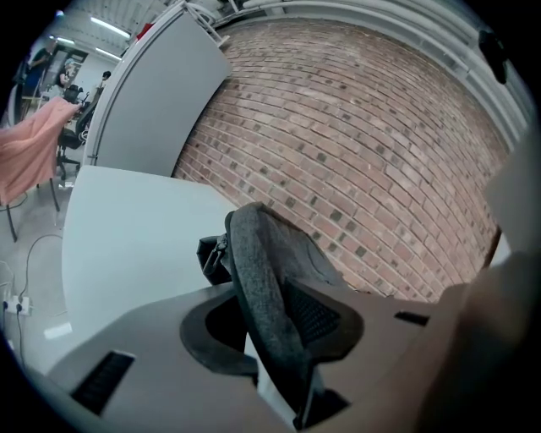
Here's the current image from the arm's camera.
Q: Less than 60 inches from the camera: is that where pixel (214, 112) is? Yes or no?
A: yes
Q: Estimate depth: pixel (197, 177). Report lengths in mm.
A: around 737 millimeters
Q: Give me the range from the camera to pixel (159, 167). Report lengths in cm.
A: around 64 centimeters
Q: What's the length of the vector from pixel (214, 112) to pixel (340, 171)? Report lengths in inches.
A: around 34 inches
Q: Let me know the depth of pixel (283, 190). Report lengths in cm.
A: around 56 centimeters
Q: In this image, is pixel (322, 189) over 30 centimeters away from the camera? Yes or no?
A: yes
